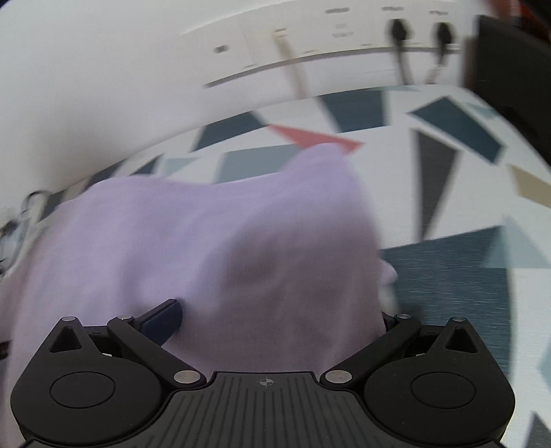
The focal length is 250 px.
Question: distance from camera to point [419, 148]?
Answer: Roughly 22.3 cm.

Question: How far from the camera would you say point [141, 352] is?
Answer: 6.5 cm, roughly.

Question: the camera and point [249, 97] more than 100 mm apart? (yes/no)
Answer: Yes.

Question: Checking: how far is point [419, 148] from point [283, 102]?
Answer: 20.2 cm

